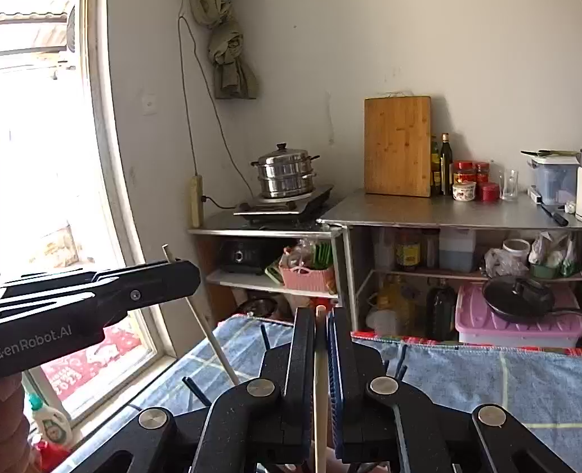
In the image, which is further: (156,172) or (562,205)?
(156,172)

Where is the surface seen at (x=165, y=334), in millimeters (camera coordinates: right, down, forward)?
(-587, 450, 1490)

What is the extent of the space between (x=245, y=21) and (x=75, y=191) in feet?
8.420

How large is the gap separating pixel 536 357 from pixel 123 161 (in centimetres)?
143.0

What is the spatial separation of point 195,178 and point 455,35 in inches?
51.91

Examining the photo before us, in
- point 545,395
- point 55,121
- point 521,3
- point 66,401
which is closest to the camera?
point 545,395

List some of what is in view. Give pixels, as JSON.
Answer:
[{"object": "window", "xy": [9, 134]}]

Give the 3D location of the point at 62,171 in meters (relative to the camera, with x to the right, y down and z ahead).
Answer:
(-2.472, -0.681, 3.098)

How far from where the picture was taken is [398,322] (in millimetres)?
1504

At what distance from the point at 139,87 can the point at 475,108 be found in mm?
1424

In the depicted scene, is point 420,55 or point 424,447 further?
point 420,55

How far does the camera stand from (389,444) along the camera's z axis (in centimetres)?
6.4

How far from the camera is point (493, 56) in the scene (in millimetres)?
1136

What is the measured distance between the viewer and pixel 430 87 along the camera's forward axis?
132.2cm

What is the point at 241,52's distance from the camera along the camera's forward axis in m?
1.627

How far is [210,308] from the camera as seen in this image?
170.0 centimetres

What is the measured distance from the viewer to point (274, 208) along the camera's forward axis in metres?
1.374

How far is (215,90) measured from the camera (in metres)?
1.631
